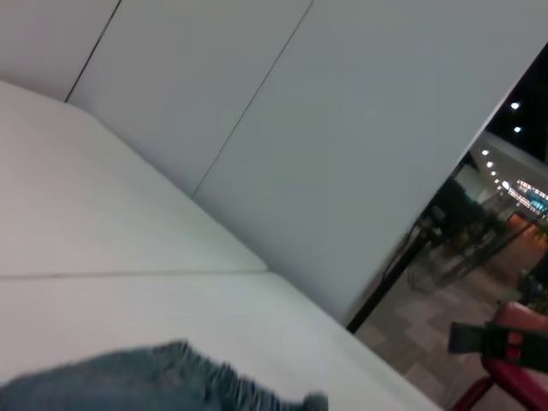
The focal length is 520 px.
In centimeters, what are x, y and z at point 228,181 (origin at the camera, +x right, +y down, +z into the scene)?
(-7.6, -5.0, 100.5)

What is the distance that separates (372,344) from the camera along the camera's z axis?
2957mm

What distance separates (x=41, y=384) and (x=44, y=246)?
0.710ft

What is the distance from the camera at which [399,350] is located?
311.2 centimetres

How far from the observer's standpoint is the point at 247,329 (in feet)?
2.08

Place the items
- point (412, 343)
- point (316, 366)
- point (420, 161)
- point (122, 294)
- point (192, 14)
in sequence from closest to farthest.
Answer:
point (122, 294), point (316, 366), point (420, 161), point (192, 14), point (412, 343)

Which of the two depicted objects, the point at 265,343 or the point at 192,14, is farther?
the point at 192,14

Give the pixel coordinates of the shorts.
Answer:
[162,380]

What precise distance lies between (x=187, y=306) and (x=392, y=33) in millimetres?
582

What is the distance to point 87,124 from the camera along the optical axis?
1055 millimetres

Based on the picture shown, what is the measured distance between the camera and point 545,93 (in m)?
3.75

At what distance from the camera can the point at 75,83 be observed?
3.712 ft

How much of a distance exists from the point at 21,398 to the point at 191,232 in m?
0.51

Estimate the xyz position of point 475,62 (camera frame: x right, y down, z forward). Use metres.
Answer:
(0.328, -0.230, 0.832)

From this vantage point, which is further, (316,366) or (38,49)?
(38,49)

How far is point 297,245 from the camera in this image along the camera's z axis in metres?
0.94

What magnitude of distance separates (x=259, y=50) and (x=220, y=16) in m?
0.11

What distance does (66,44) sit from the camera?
41.76 inches
